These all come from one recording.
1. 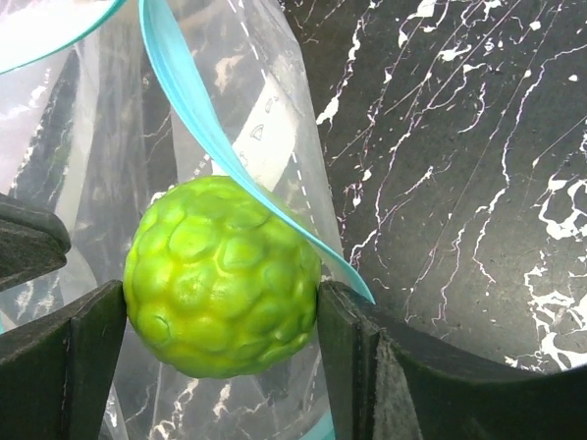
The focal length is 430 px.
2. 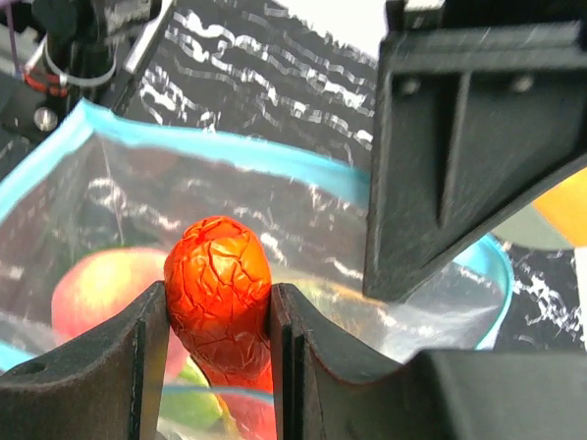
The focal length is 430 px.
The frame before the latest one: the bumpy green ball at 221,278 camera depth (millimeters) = 123
